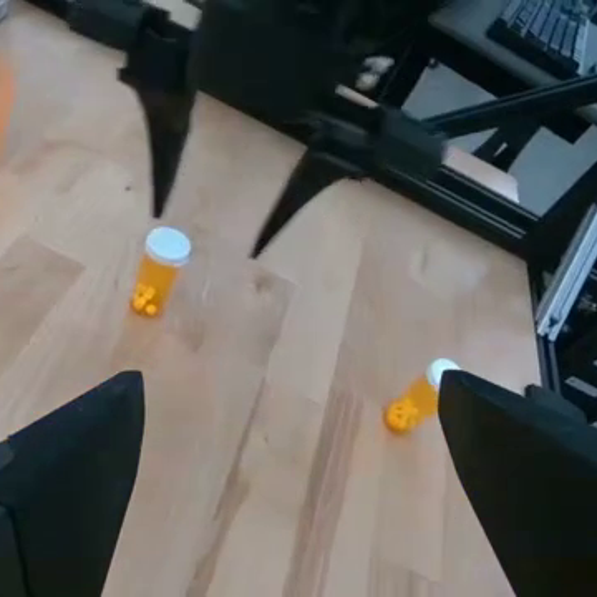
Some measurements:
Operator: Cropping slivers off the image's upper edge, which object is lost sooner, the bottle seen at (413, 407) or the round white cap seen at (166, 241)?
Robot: the round white cap
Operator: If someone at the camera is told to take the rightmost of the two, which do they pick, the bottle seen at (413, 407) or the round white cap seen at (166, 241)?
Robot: the bottle
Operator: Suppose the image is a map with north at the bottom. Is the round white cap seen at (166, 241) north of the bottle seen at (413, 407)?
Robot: no
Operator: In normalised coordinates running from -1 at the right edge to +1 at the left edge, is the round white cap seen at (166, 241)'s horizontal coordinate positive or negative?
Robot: positive
